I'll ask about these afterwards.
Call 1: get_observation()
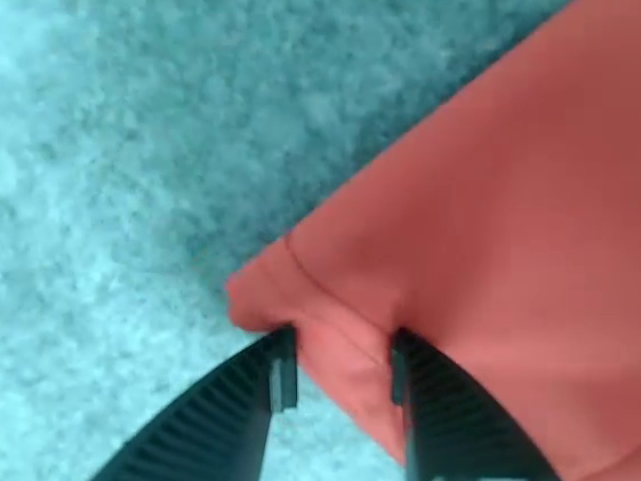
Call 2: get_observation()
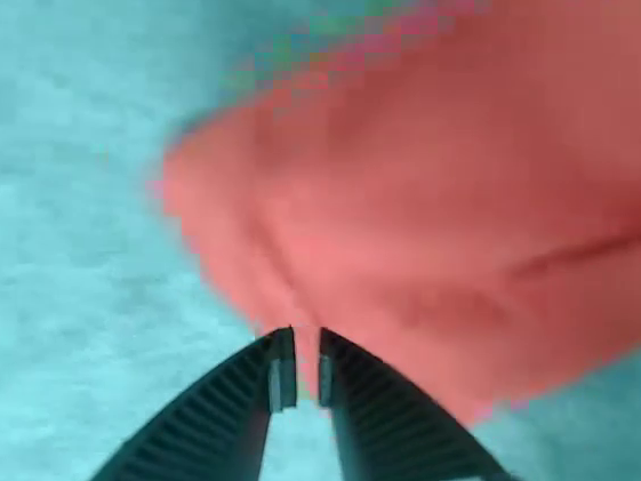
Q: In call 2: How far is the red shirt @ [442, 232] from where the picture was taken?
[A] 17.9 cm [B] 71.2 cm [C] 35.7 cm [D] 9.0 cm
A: A
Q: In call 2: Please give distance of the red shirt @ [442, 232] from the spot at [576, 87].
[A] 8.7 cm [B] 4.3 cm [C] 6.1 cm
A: C
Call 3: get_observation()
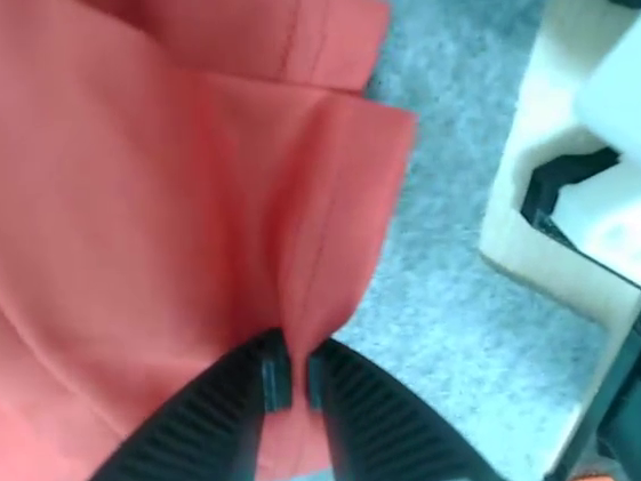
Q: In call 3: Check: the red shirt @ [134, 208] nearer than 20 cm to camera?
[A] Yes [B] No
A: A
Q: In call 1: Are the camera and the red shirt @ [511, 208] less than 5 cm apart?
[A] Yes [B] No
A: B
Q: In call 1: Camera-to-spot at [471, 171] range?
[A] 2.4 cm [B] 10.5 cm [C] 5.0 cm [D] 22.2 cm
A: B
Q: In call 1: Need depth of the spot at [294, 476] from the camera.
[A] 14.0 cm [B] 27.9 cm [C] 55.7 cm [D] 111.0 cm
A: A
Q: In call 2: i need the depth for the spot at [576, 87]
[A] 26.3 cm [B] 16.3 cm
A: B
